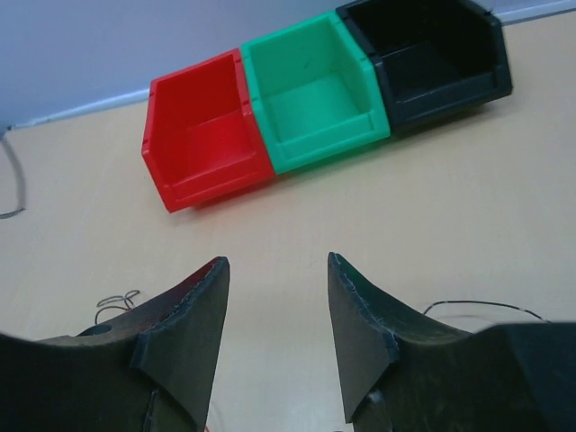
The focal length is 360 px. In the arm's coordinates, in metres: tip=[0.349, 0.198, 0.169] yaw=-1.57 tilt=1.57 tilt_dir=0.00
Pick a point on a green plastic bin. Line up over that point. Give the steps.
Green plastic bin: pixel (312, 85)
Going straight down, the gripper lands at: (345, 369)
Gap right in the image ≈ -0.001 m
Gap up in the image ≈ 0.358 m
Image right, in the arm's axes = (cos(yaw), sin(yaw)) = (cos(-1.57), sin(-1.57)) = (0.001, -1.000)
Image up, in the arm's axes = (-sin(yaw), cos(yaw)) = (1.000, 0.001)
Move = gap right × image right + gap up × image up = -0.001 × (0.001, -1.000) + 0.358 × (1.000, 0.001) = (0.358, 0.001) m
Goal = tip + move = (0.349, 0.198) + (0.358, 0.001) = (0.707, 0.199) m
Distance to move = √(0.358² + 0.001²) = 0.358 m
Lined up to begin with (within 0.02 m)? 0.358 ≥ 0.02, so no
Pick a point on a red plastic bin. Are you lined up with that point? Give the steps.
Red plastic bin: pixel (204, 152)
Going straight down, the gripper lands at: (345, 369)
Gap right in the image ≈ -0.149 m
Gap up in the image ≈ 0.276 m
Image right, in the arm's axes = (cos(yaw), sin(yaw)) = (cos(-1.57), sin(-1.57)) = (0.001, -1.000)
Image up, in the arm's axes = (-sin(yaw), cos(yaw)) = (1.000, 0.001)
Move = gap right × image right + gap up × image up = -0.149 × (0.001, -1.000) + 0.276 × (1.000, 0.001) = (0.276, 0.149) m
Goal = tip + move = (0.349, 0.198) + (0.276, 0.149) = (0.625, 0.347) m
Distance to move = √(0.276² + 0.149²) = 0.314 m
Lined up (within 0.02 m)? 0.314 ≥ 0.02, so no
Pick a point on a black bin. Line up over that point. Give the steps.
Black bin: pixel (436, 51)
Going straight down, the gripper lands at: (345, 369)
Gap right in the image ≈ 0.159 m
Gap up in the image ≈ 0.363 m
Image right, in the arm's axes = (cos(yaw), sin(yaw)) = (cos(-1.57), sin(-1.57)) = (0.001, -1.000)
Image up, in the arm's axes = (-sin(yaw), cos(yaw)) = (1.000, 0.001)
Move = gap right × image right + gap up × image up = 0.159 × (0.001, -1.000) + 0.363 × (1.000, 0.001) = (0.363, -0.159) m
Goal = tip + move = (0.349, 0.198) + (0.363, -0.159) = (0.712, 0.039) m
Distance to move = √(0.363² + (-0.159)²) = 0.396 m
Lined up to begin with (within 0.02 m)? 0.396 ≥ 0.02, so no
